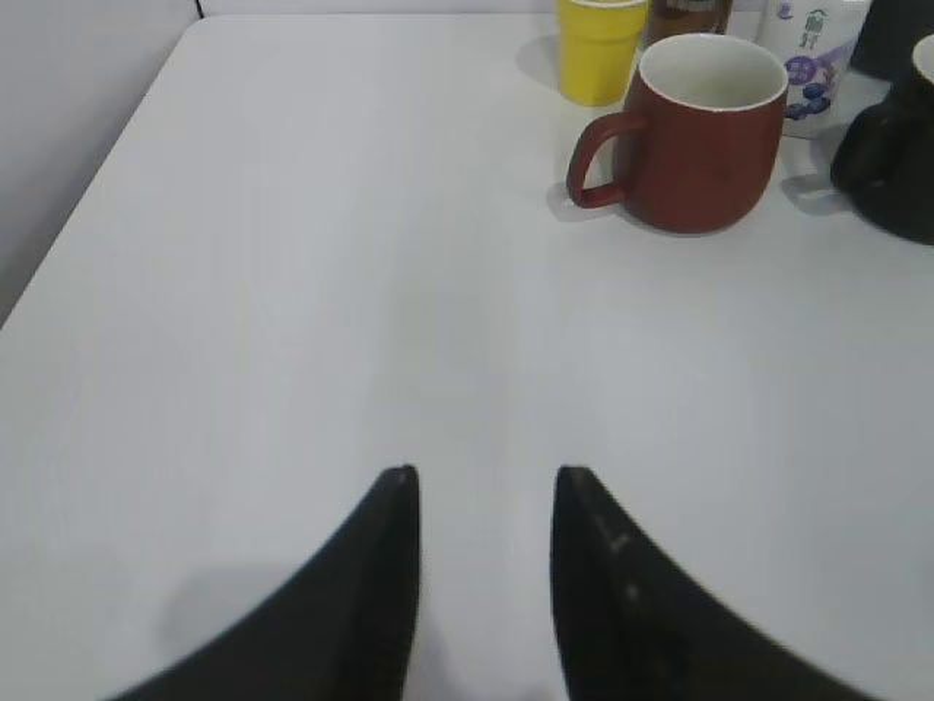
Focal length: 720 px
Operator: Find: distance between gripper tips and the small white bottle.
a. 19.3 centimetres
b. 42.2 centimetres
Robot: b. 42.2 centimetres
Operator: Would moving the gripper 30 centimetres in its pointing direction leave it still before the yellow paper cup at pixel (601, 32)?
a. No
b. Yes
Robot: b. Yes
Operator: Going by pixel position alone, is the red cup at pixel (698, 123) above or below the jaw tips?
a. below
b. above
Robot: b. above
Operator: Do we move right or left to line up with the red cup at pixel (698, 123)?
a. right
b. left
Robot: a. right
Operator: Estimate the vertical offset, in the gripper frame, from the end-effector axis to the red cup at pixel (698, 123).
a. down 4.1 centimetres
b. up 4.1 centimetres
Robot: b. up 4.1 centimetres
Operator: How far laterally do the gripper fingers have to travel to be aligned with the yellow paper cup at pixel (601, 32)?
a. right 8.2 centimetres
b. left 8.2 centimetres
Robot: a. right 8.2 centimetres
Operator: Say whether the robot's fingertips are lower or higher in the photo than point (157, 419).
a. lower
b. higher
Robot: a. lower
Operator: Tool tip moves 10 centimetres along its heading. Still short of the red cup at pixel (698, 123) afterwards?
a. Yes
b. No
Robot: a. Yes
